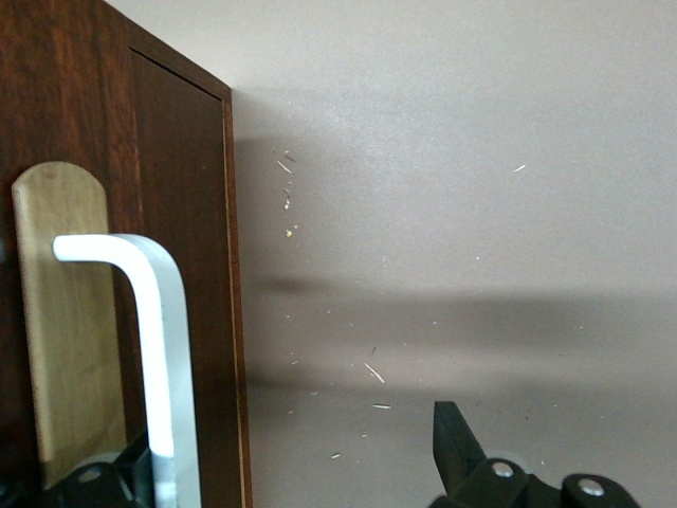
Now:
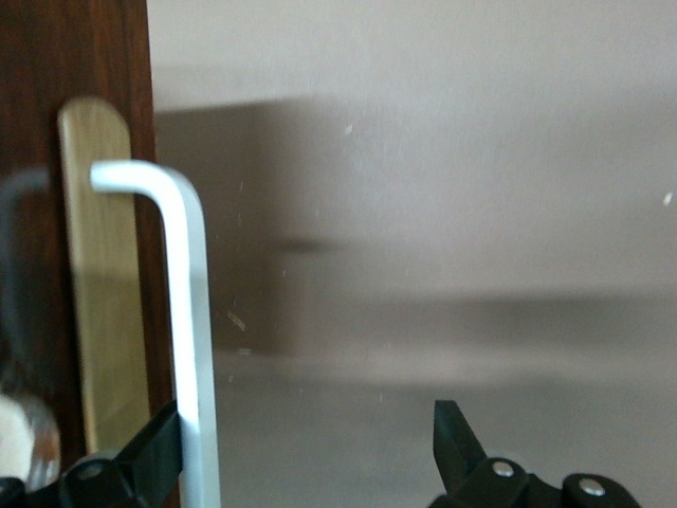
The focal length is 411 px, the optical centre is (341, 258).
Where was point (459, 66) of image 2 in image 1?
[659, 102]
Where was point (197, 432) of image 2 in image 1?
moved
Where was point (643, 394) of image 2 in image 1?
out of view
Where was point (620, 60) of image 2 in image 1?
out of view
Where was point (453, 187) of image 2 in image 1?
[642, 237]
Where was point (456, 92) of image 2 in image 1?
[653, 131]
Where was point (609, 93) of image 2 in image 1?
out of view
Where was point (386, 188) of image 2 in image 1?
[562, 236]
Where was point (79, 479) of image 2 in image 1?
on the gripper
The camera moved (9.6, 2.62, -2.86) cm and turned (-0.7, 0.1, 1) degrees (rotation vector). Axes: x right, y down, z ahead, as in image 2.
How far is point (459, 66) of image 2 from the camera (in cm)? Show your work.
Match in image 1: (659, 102)
Lens distortion: small
With the camera's turn undone = (659, 102) rotated by (0.7, -0.1, -1) degrees = (657, 91)
Parallax in x = 657 − 459 = 198 px
Pixels from centre = 657 − 341 = 316 px
Depth = (focal length × move right − pixels from centre × move ahead) ÷ parallax = (411 × 9.6 − 316 × (-2.86)) ÷ 198 = (3945.6 − (-903.76)) ÷ 198 = 4849.36 ÷ 198 = 24.5 cm
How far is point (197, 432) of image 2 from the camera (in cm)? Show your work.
Match in image 1: it moved, so can't triangulate
Estimated depth ≈ 13.1 cm
